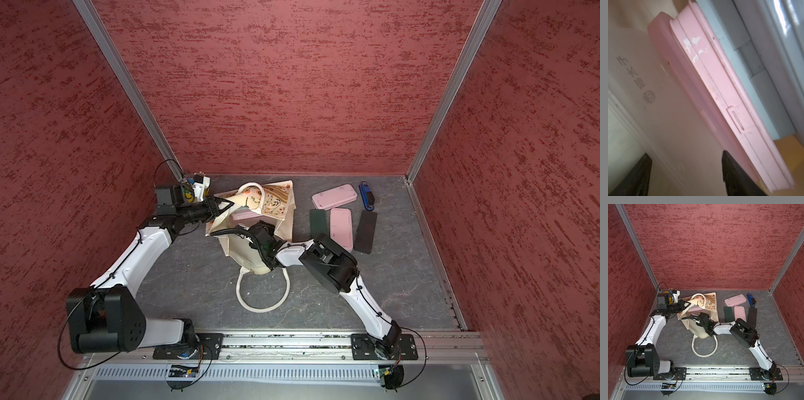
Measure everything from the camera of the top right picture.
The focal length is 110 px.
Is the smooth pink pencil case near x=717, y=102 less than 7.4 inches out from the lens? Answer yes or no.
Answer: yes
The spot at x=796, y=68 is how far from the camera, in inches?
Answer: 3.4 inches from the camera.
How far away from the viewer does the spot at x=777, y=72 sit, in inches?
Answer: The depth is 4.1 inches.
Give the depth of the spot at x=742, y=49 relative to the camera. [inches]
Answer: The spot at x=742, y=49 sits about 4.6 inches away.
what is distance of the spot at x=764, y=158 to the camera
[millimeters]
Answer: That's 125 millimeters.
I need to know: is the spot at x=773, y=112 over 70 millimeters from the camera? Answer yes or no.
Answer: yes
